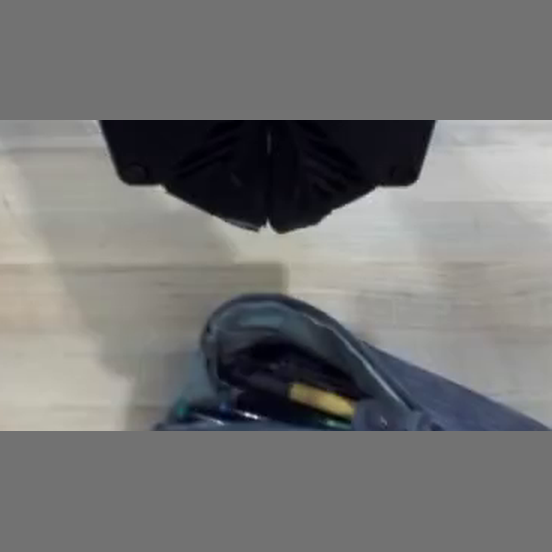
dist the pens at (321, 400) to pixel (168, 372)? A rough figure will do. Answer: Close to 97 mm.
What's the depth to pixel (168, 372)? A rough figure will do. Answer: It's 336 mm away.
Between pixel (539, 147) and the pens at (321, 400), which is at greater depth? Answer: Looks like pixel (539, 147).
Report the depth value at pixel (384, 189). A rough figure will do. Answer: Roughly 383 mm from the viewpoint.
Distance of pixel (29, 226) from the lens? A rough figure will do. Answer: 363 mm.
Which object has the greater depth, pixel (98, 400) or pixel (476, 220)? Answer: Pixel (476, 220), it's more distant.
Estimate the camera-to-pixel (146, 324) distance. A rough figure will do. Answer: 344 mm.
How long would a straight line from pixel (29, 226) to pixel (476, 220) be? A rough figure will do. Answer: Just about 303 mm.
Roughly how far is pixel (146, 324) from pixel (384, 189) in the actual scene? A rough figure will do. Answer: Close to 186 mm.
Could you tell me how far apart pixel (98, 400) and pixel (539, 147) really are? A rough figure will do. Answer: Just about 350 mm.
